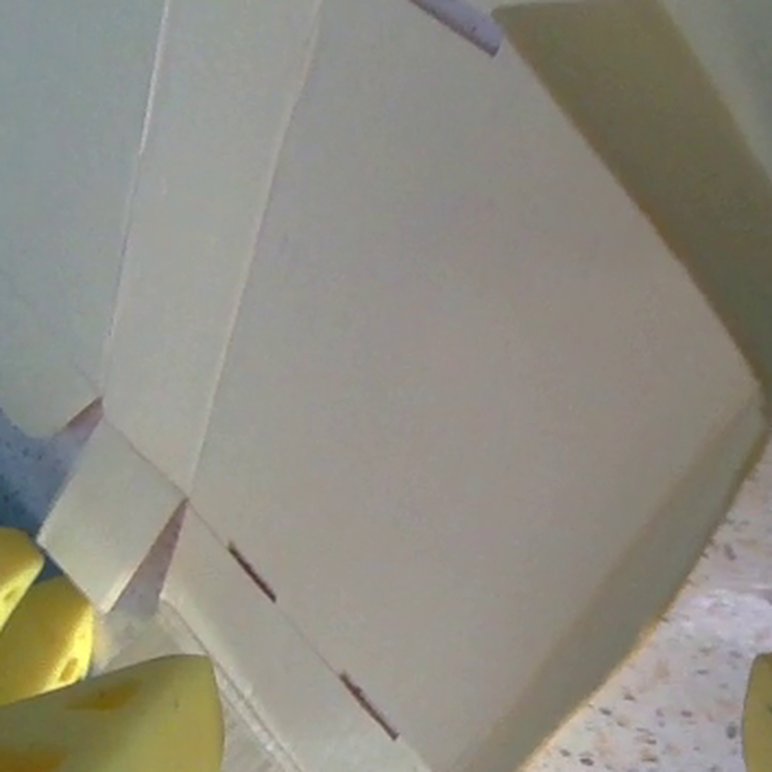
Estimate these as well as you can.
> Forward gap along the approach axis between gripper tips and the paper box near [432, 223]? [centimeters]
The paper box near [432, 223]: 7.9 cm.
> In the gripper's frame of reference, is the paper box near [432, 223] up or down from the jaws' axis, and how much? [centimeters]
You'd move 3.0 cm up.
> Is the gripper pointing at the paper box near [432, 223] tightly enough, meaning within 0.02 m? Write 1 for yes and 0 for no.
0
